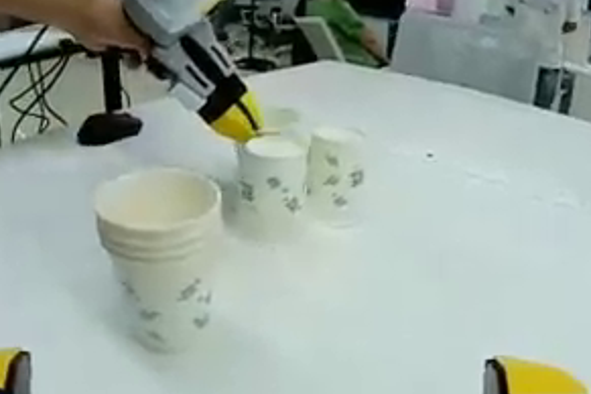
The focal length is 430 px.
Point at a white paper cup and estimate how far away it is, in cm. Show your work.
Position in the image: (273, 161)
Edges: (237, 185), (302, 187)
Size in pixels = √((302 - 237)² + (187 - 185)²) = 65 px
Physical size ≈ 5.7 cm
Depth = focal length · physical size / size in pixels = 430 · 5.7 / 65 = 37.7 cm
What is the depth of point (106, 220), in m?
0.21
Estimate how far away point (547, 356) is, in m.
0.24
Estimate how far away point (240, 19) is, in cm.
521.8
